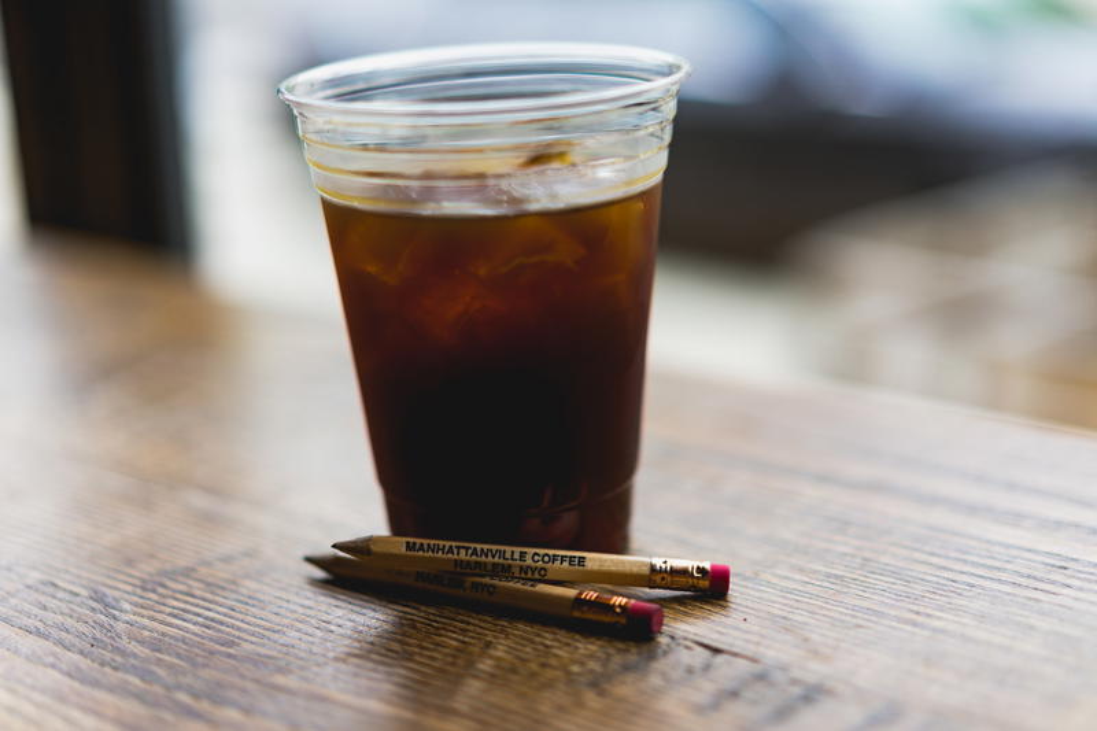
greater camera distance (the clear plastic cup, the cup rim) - The cup rim
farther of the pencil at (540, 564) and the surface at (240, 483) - The surface at (240, 483)
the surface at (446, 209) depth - 42.0 cm
